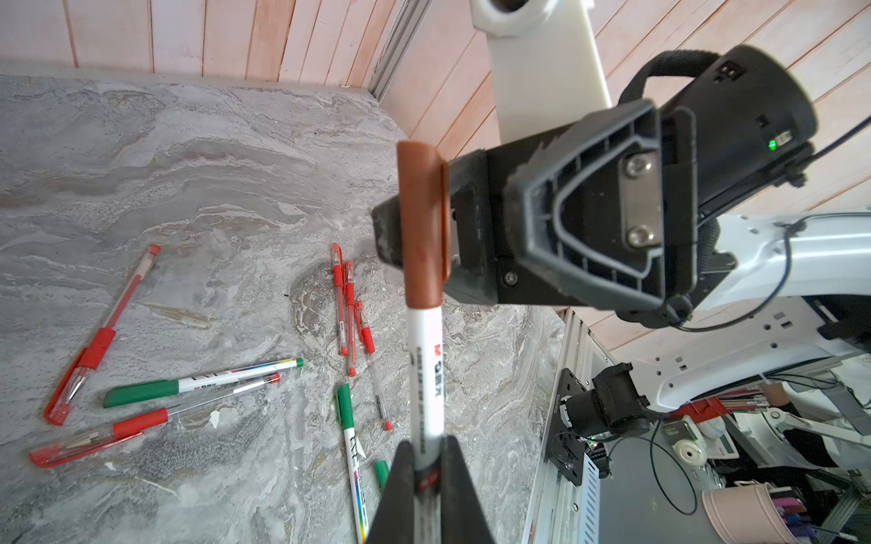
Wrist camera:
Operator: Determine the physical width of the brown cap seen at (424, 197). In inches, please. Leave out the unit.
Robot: 0.5
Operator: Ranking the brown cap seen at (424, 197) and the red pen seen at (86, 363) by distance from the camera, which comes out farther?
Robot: red pen
